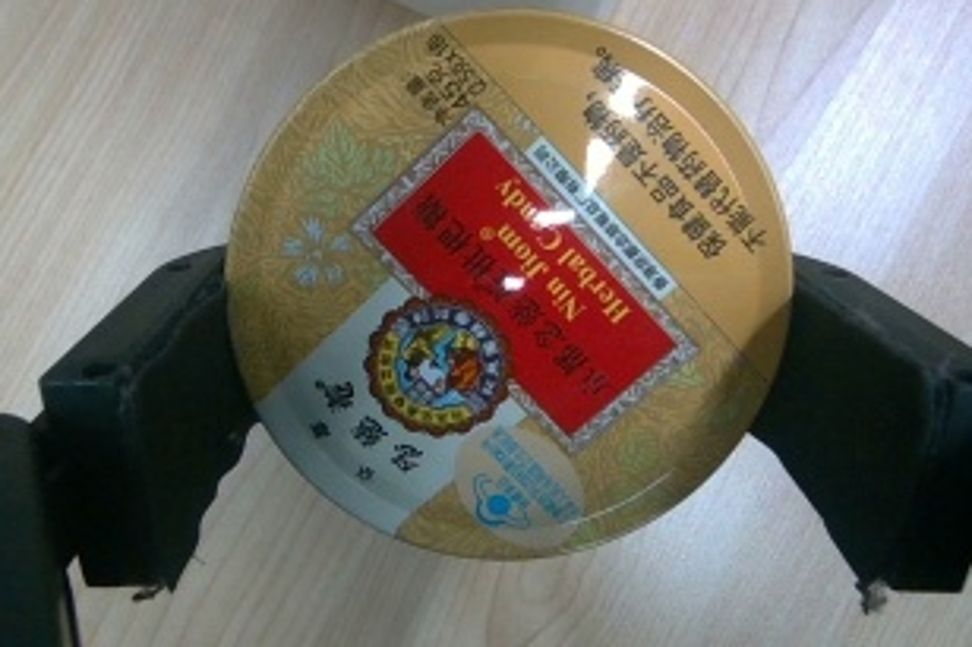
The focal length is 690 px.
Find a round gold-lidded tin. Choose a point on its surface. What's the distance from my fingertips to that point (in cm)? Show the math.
Where the fingertips would meet: pixel (490, 314), depth ≈ 11.4 cm
Round gold-lidded tin: pixel (509, 257), depth ≈ 8.0 cm
Ahead = object depth − fingertip depth = 8.0 − 11.4 = -3.4 cm
Right of the fingertips ≈ -0.1 cm
Down from the fingertips ≈ -0.9 cm
Distance = √(ahead² + right² + down²) = √((-3.4)² + (-0.1)² + (-0.9)²) = 3.5 cm
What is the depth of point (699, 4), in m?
0.20
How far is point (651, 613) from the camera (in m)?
0.19
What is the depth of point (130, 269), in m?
0.21
